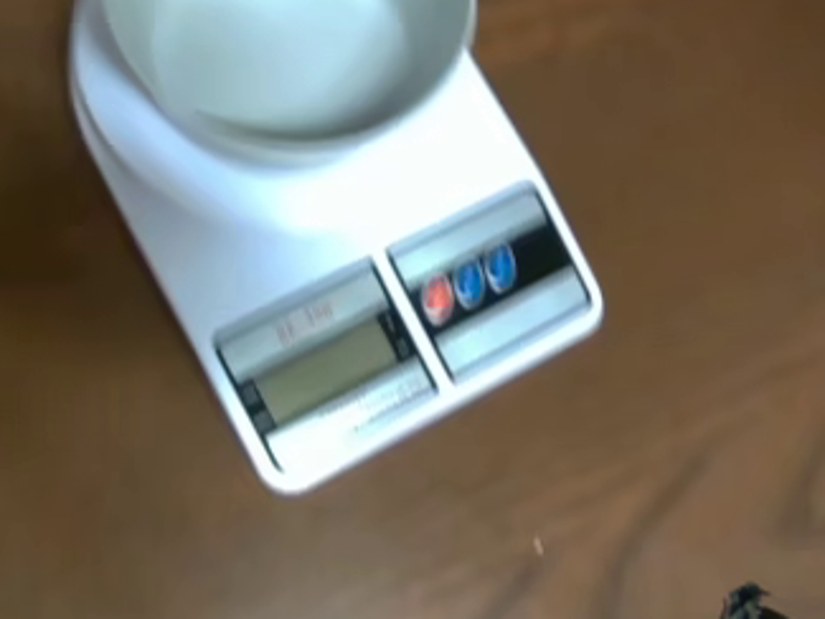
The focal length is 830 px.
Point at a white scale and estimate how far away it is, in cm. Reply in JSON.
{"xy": [376, 280], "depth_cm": 30.8}
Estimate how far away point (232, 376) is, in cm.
29.5
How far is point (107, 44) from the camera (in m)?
0.29
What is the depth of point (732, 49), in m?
0.38
